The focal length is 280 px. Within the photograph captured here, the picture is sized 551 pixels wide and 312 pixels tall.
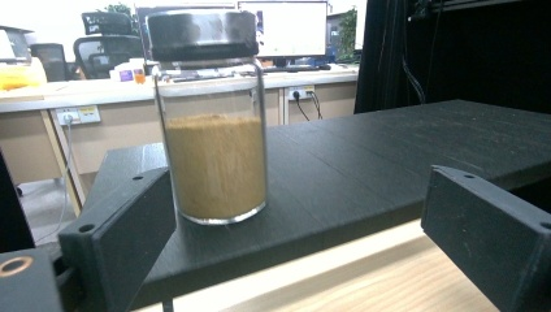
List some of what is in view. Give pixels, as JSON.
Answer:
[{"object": "jar", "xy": [212, 130]}]

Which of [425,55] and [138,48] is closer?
[425,55]

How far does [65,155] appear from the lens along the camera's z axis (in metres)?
1.350

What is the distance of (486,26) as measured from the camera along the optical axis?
1.109 meters

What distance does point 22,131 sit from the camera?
124.5cm

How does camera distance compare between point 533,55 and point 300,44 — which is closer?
point 533,55

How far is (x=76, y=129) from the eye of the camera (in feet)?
4.384

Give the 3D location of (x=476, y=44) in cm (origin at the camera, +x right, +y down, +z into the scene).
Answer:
(83.0, -46.1, 115.6)

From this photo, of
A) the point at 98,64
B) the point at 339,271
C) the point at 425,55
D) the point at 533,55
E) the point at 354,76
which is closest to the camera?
the point at 339,271

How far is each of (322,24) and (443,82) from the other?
102.1 centimetres

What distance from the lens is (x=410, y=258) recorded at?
38.8cm

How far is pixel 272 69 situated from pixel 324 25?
52.1cm

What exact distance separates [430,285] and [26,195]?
2540 millimetres

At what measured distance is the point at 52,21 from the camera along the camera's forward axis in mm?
2650

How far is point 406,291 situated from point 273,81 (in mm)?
1371

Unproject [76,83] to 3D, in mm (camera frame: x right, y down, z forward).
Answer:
(-1258, -459, 1767)

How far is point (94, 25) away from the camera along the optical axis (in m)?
2.239

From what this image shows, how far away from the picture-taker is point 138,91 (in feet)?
4.423
